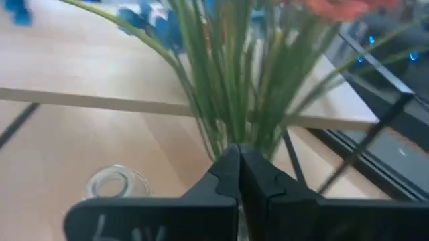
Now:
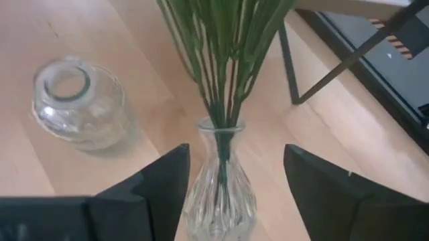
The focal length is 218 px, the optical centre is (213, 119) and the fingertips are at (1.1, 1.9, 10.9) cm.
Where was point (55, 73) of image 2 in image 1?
[102, 178]
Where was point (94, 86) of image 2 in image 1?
[131, 189]
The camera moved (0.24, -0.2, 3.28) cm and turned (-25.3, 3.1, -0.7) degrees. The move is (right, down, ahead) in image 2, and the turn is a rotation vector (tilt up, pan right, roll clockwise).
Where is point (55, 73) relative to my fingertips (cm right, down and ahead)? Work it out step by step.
Same point in image 1: (102, 178)
Lens distortion: small
Corrected for the turn = (102, 178) rotated by (25.3, -3.1, 0.7) degrees = (89, 79)
Shift in x = 89 − 55 = 34 px
Pixels from centre = 89 − 213 = -124 px
Depth = (focal length × move right − pixels from centre × move ahead) ÷ shift = (218 × 0.24 − (-124) × 3.28) ÷ 34 = (52.32 − (-406.72)) ÷ 34 = 459.04 ÷ 34 = 13.5 cm
Right of the camera ≈ -10.0 cm
Down from the camera ≈ -2.9 cm
Offset = (right, down, depth) − fingertips = (-10.0, -2.9, 13.5) − (1.1, 1.9, 10.9) = (-11.1, -4.8, 2.6) cm
Would closing now pinch that exact spot? no
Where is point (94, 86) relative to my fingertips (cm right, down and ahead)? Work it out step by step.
Same point in image 1: (131, 189)
Lens distortion: small
Corrected for the turn = (131, 189) rotated by (25.3, -3.1, 0.7) degrees = (120, 90)
Shift in x = 120 − 94 = 26 px
Pixels from centre = 120 − 213 = -93 px
Depth = (focal length × move right − pixels from centre × move ahead) ÷ shift = (218 × 0.24 − (-93) × 3.28) ÷ 26 = (52.32 − (-305.04)) ÷ 26 = 357.36 ÷ 26 = 13.7 cm
Right of the camera = (x − centre x) × depth ÷ focal length = (94 − 213) × 13.7 ÷ 218 = -7.5 cm
Down from the camera = (y − centre y) × depth ÷ focal length = (86 − 119) × 13.7 ÷ 218 = -2.1 cm
Offset = (right, down, depth) − fingertips = (-7.5, -2.1, 13.7) − (1.1, 1.9, 10.9) = (-8.6, -4.0, 2.8) cm
Would closing now pinch that exact spot? no
